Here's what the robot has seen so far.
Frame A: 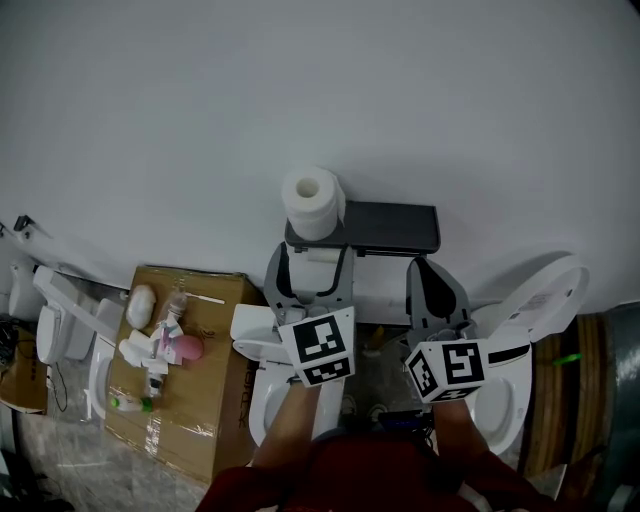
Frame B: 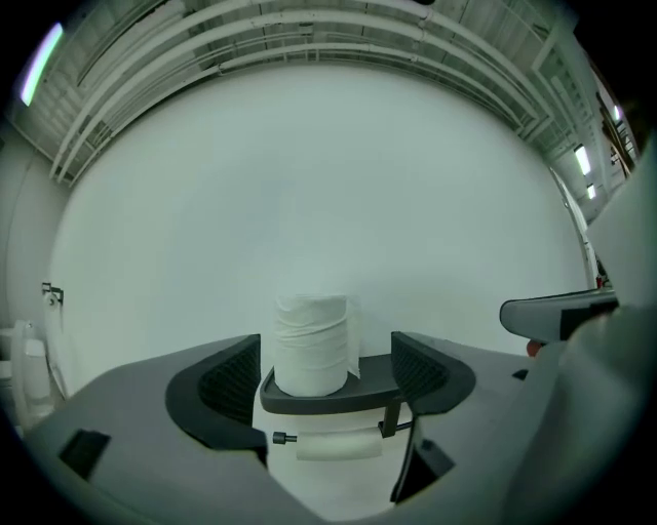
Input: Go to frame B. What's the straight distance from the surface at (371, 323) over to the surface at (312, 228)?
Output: 19.0cm
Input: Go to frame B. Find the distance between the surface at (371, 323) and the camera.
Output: 23.4cm
